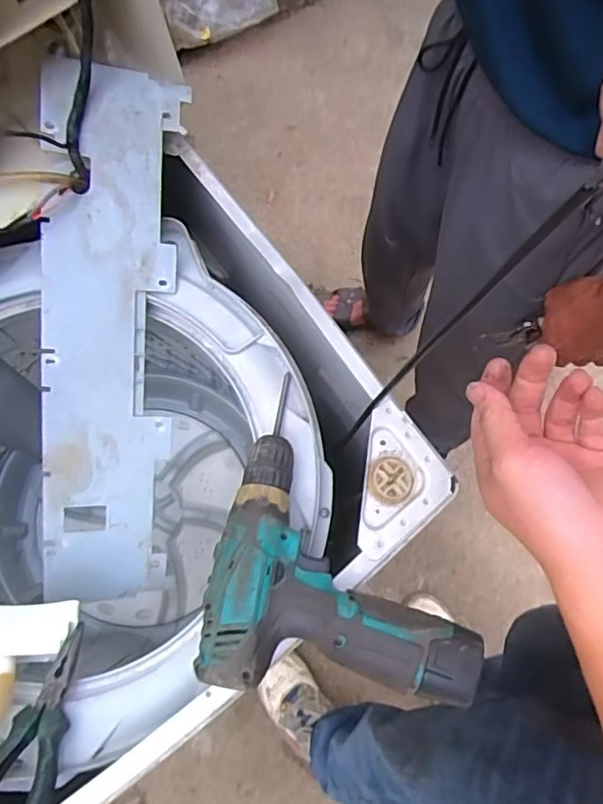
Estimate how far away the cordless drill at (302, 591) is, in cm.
43.7
